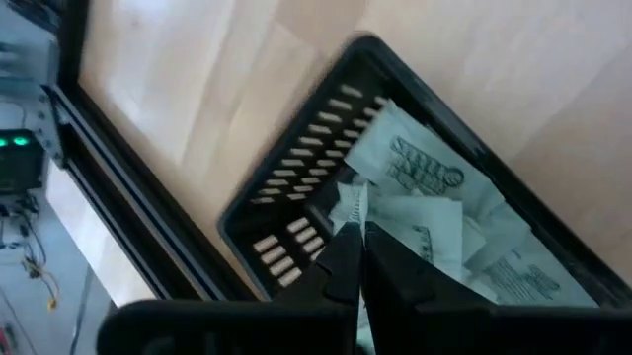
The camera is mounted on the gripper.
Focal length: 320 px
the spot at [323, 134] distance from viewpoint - 138 millimeters
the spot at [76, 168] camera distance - 317 millimeters
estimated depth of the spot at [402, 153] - 138 millimeters
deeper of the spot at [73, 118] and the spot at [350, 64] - the spot at [73, 118]
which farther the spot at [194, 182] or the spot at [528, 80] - the spot at [194, 182]
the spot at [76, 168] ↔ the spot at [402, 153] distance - 331 millimeters
